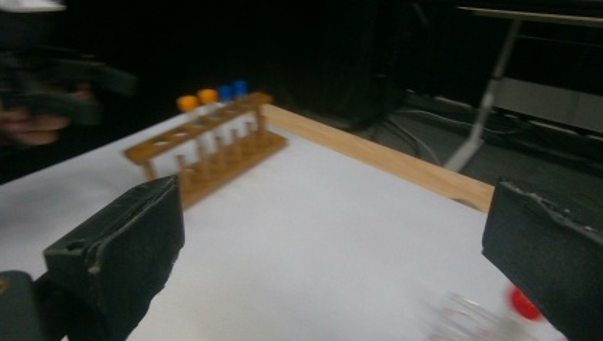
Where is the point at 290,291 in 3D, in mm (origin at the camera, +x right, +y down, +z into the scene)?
(-10, 126, 322)

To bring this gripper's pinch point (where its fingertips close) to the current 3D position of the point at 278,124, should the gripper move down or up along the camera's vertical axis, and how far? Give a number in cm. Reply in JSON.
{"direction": "up", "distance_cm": 10.8}

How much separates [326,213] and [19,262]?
366 mm

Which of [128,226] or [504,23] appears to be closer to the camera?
[128,226]

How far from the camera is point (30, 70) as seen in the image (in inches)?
12.01

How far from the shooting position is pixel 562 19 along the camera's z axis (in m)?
1.090

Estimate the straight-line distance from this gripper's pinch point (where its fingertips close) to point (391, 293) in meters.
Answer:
0.253

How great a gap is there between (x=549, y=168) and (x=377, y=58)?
1.008 metres

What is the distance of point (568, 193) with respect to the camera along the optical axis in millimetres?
1347

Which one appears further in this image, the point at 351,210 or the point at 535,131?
the point at 535,131

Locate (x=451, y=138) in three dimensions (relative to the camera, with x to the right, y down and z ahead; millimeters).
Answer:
(871, -188, 1770)

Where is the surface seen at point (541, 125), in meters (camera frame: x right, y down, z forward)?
(1.416, -0.268, 1.799)

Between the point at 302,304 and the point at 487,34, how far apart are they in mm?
2072

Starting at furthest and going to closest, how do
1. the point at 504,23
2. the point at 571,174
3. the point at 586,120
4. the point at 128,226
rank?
the point at 504,23
the point at 571,174
the point at 586,120
the point at 128,226

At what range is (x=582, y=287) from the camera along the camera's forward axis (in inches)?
2.40

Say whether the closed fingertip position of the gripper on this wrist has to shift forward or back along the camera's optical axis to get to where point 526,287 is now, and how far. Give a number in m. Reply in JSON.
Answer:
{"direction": "back", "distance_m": 0.039}

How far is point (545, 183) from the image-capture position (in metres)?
1.410

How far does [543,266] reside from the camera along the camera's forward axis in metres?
0.069

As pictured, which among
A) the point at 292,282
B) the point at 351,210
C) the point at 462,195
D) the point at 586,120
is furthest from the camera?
the point at 586,120

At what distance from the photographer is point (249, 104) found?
49.3 cm

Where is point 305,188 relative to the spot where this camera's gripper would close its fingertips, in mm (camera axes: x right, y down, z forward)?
(-2, 17, 345)

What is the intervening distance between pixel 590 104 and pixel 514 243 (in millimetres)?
1703

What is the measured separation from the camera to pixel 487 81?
191.1 centimetres

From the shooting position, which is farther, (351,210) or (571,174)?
(571,174)

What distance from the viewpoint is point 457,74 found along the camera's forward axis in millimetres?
1997

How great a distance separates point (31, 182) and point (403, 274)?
549mm

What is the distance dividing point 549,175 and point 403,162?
4.493 ft
